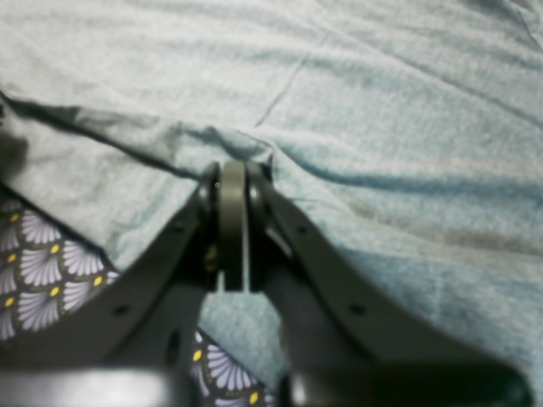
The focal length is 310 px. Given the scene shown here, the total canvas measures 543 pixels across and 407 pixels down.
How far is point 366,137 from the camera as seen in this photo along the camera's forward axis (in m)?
0.216

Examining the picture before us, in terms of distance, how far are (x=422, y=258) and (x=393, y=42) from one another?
162mm

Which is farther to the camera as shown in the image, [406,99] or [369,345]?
[406,99]

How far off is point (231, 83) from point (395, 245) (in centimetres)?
15.4

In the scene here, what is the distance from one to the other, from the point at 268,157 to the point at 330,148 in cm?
4.2

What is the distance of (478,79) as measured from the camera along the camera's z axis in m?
0.233

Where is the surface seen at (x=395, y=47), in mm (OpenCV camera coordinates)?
(90, -115, 238)

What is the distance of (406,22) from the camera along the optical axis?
0.246 metres

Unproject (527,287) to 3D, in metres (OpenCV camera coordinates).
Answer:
(0.148, 0.049, 0.194)

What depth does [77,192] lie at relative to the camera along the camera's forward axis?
0.195 meters

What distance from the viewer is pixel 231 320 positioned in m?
0.179

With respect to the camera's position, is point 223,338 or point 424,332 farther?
point 223,338

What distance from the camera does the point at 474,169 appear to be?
0.212m

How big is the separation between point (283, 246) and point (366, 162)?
0.477ft

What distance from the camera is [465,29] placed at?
0.810 feet

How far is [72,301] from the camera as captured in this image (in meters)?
0.177

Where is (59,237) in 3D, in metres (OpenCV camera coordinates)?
(-0.138, 0.022, 0.189)

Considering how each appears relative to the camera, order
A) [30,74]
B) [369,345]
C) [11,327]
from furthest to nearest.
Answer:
[30,74], [11,327], [369,345]

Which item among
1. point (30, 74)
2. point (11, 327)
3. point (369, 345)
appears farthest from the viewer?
point (30, 74)

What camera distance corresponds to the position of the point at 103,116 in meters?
0.209

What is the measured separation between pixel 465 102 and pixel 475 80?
0.021m

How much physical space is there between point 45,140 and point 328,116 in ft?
0.656

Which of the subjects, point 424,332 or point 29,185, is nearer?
point 424,332
